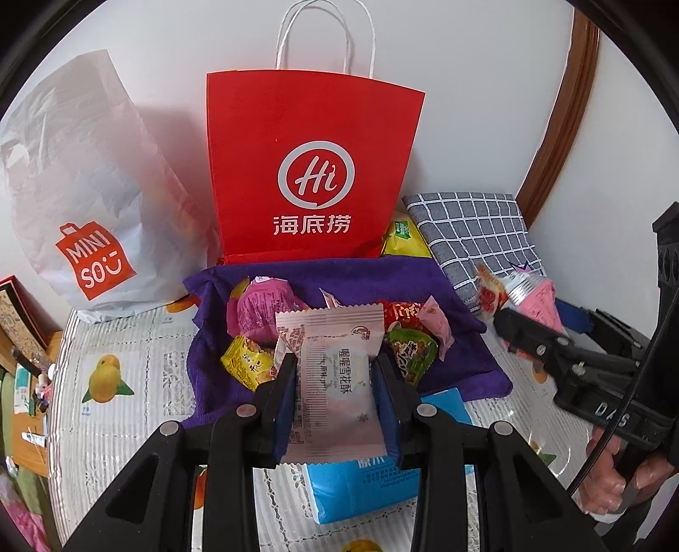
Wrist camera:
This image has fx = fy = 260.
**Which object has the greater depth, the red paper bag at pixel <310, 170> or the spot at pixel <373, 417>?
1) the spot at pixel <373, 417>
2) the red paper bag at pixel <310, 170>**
2

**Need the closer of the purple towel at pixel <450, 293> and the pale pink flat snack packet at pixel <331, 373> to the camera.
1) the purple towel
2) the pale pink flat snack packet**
2

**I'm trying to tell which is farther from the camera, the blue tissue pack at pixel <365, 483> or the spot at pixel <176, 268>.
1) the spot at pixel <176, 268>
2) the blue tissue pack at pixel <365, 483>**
1

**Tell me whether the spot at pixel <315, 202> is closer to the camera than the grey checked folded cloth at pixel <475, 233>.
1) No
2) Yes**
2

